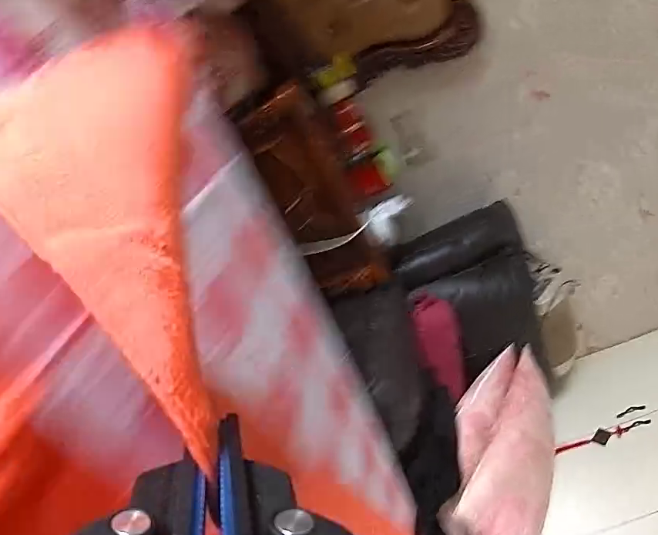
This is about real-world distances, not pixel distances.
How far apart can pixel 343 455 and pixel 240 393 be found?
229mm

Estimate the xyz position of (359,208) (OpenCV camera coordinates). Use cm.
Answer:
(7.5, -14.0, 113.4)

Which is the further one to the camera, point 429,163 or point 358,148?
point 429,163

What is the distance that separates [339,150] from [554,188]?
2.718 ft

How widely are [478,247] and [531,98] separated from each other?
51.4 cm

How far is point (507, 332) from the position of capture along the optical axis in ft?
4.317

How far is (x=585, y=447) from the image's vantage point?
1442 millimetres

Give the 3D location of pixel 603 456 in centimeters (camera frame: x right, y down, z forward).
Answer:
(100.4, 60.4, 137.2)

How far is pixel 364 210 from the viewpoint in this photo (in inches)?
45.99

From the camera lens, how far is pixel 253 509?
0.079 metres

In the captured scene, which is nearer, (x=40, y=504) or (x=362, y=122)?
(x=40, y=504)

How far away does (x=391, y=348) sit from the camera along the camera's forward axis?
995 millimetres

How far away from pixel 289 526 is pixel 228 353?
12.03 inches

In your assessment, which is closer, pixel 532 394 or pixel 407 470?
pixel 407 470

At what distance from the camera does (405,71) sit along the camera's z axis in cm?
135.3

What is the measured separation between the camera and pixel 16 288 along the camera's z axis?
197mm

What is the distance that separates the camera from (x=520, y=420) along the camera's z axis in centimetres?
113.6
